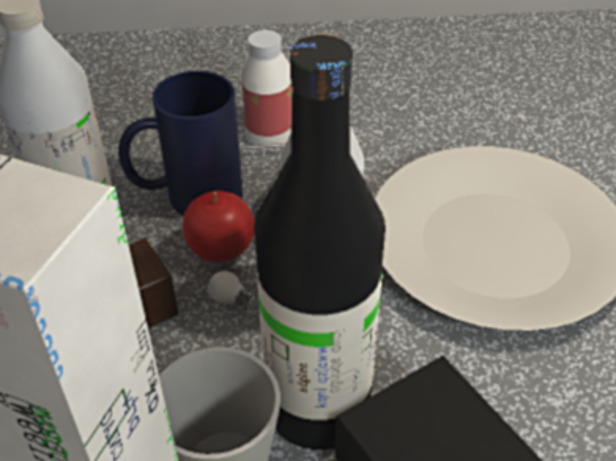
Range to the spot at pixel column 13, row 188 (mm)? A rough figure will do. 313 millimetres
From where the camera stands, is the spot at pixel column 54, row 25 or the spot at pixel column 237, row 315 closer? The spot at pixel column 237, row 315
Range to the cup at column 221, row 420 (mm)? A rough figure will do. 574 millimetres
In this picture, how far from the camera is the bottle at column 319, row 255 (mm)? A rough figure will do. 441 millimetres
